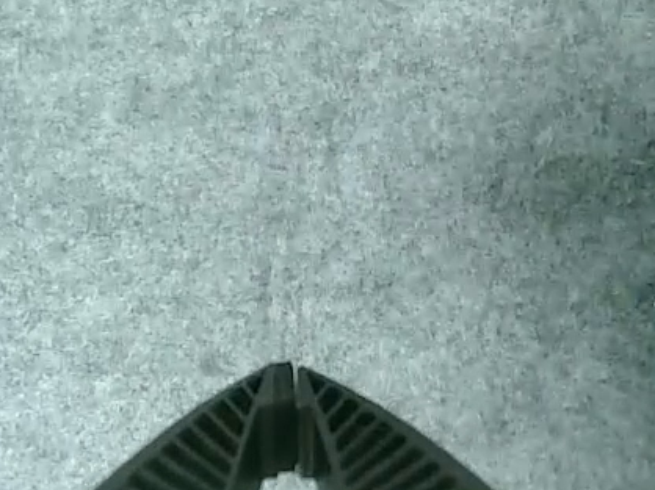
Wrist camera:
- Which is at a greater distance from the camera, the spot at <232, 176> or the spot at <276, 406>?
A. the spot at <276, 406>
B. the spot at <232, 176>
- B
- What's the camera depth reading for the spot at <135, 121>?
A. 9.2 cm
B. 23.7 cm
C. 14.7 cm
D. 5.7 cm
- B
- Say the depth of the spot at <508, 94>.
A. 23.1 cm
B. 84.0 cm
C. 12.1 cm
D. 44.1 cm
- A
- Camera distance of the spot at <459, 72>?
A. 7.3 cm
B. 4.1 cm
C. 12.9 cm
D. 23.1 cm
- D
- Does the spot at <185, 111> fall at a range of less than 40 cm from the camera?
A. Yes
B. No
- A
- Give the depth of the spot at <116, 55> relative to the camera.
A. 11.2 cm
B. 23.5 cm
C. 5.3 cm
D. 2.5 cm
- B
